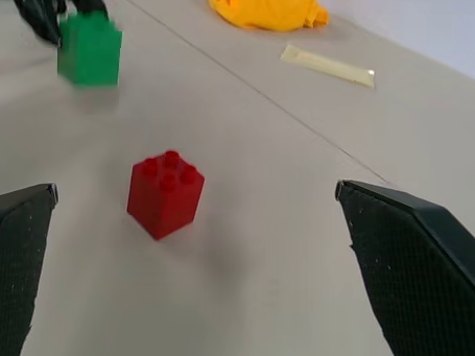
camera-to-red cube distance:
230 mm.
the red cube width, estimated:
49 mm.
